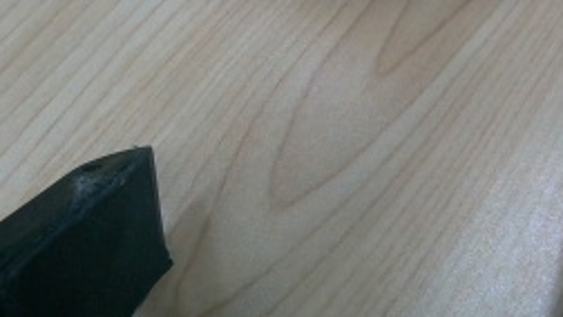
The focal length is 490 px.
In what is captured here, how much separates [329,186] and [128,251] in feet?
0.136

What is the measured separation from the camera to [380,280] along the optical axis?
0.300 feet

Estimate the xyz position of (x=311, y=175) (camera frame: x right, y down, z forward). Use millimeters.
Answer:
(7, 4, 102)

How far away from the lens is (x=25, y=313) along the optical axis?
0.193 ft

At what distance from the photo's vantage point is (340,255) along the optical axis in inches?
3.73

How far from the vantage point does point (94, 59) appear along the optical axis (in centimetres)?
12.2

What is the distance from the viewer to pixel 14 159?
113 millimetres

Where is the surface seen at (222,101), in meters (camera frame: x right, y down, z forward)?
(-0.013, -0.013, 0.113)

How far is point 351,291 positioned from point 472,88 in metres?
0.053

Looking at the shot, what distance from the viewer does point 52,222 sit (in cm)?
6.4

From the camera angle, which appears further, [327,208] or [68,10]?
[68,10]

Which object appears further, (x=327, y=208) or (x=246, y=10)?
(x=246, y=10)

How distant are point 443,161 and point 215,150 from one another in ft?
0.161

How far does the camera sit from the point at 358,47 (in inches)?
4.50

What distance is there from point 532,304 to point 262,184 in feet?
0.191

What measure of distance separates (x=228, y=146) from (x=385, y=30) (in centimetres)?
4.7

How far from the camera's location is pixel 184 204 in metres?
0.104

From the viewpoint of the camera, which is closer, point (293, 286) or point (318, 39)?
point (293, 286)

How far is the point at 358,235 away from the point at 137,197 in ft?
0.138

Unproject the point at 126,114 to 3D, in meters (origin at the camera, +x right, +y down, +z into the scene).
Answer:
(-0.034, -0.010, 0.115)

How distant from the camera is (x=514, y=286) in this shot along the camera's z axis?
8.7cm
